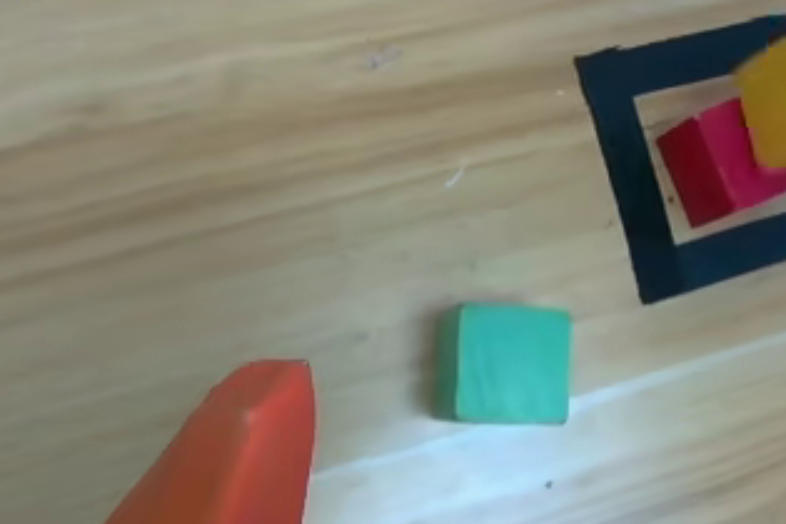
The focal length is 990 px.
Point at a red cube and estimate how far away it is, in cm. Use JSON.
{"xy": [714, 170], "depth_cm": 36.6}
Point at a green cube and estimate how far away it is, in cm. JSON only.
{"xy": [505, 363], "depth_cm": 33.8}
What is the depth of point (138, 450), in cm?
34.4
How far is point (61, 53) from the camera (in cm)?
34.5
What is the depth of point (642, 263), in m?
0.396
